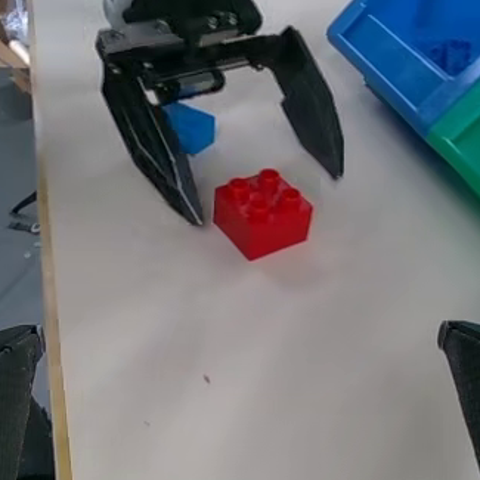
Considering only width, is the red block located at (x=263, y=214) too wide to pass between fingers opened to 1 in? Yep
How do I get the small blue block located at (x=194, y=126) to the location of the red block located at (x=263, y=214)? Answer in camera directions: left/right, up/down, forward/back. Right 1 in; down 2 in; back 2 in
